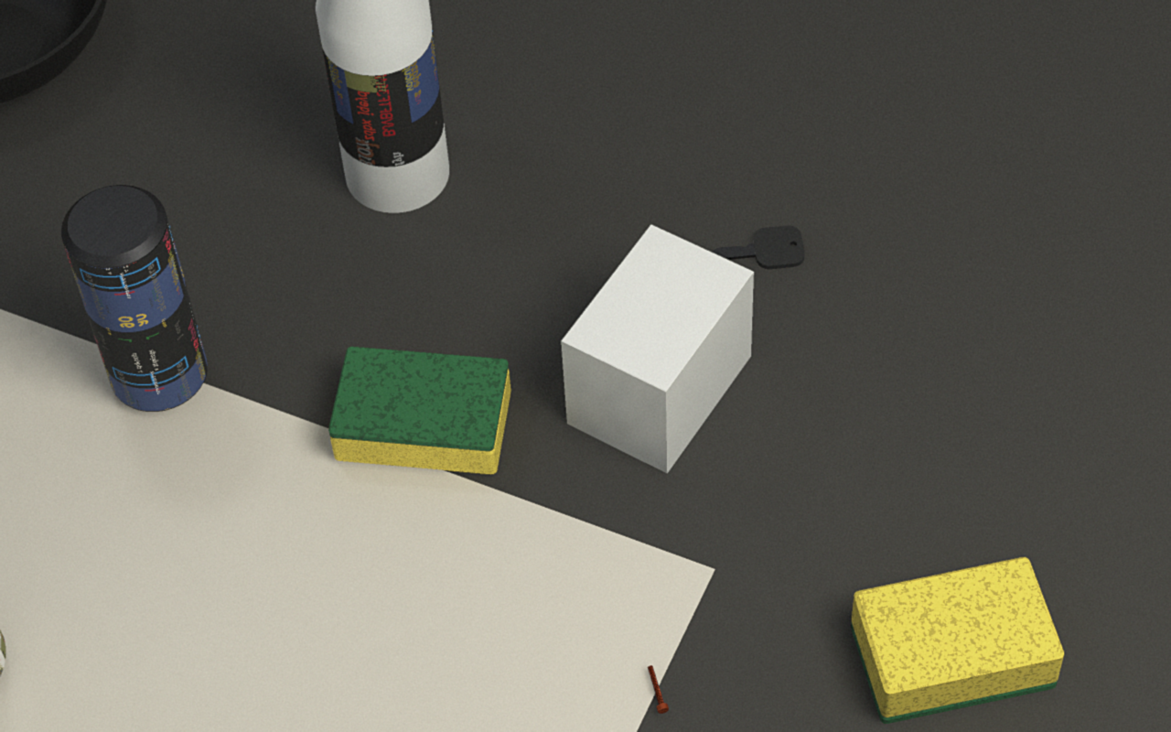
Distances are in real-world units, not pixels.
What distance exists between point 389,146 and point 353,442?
0.176 metres

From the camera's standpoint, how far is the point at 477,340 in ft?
4.375

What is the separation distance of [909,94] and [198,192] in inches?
16.44

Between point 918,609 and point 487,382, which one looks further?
point 487,382

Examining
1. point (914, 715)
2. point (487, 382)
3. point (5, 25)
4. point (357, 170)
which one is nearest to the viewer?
point (914, 715)

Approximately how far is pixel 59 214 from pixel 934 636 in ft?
1.843

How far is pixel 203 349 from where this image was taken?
51.81 inches

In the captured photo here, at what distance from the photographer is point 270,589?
1.245 metres

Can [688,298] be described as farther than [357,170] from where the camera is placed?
No

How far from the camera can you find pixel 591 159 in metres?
1.406

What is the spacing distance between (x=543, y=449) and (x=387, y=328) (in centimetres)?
11.9

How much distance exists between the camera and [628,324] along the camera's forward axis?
1242 millimetres

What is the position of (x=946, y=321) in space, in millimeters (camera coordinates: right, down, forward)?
(197, -24, 1330)

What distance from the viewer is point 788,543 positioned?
125.1cm

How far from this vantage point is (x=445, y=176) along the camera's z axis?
1394mm

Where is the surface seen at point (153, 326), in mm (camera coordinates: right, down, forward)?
(-222, -20, 1250)

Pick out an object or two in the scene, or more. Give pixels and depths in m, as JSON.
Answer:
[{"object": "bolt", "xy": [660, 702], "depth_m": 1.195}]

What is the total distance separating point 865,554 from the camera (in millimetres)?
1245
